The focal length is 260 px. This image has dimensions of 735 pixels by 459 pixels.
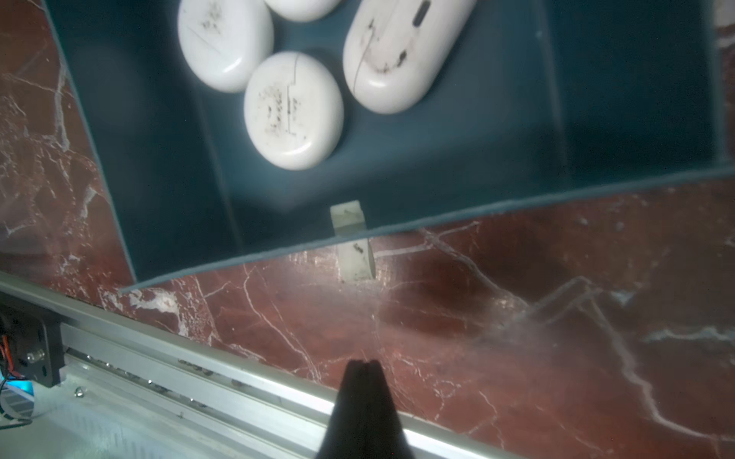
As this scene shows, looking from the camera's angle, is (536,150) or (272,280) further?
(272,280)

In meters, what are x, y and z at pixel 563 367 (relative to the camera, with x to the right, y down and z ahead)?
(0.097, 0.063, 0.123)

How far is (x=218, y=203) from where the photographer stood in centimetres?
15.9

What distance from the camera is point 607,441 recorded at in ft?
0.401

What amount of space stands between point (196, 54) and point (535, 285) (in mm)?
196

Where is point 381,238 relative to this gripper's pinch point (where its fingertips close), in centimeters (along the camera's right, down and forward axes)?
(1.0, -4.4, 4.4)

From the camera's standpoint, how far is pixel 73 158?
0.672 feet

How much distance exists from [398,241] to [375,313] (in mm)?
42

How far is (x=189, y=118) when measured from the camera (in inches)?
5.92

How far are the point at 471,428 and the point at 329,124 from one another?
0.167m

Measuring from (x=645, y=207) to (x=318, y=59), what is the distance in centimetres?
15.9

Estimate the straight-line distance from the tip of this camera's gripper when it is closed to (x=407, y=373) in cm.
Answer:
6.5

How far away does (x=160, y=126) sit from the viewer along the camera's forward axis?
0.439 ft

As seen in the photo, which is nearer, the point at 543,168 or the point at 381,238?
the point at 543,168

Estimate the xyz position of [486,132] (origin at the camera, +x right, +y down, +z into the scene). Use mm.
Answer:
(57, -39, 116)

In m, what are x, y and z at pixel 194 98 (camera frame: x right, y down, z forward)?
(-0.099, -0.071, 0.154)

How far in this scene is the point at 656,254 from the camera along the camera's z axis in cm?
10.6

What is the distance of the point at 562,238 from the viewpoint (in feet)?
0.378

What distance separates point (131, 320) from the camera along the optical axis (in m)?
0.216

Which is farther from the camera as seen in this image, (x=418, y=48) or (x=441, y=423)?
(x=441, y=423)

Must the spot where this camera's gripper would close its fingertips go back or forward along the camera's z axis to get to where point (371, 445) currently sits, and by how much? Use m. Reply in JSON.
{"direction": "back", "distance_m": 0.035}

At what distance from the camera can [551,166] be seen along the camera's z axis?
0.363 ft

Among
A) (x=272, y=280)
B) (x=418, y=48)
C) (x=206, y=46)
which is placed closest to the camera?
(x=418, y=48)

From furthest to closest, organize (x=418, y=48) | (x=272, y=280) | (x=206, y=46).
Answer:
(x=272, y=280), (x=206, y=46), (x=418, y=48)

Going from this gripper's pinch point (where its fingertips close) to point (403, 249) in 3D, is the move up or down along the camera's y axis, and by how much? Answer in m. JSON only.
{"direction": "up", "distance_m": 0.039}

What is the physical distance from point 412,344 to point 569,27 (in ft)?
0.493

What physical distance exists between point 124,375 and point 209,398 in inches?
3.90
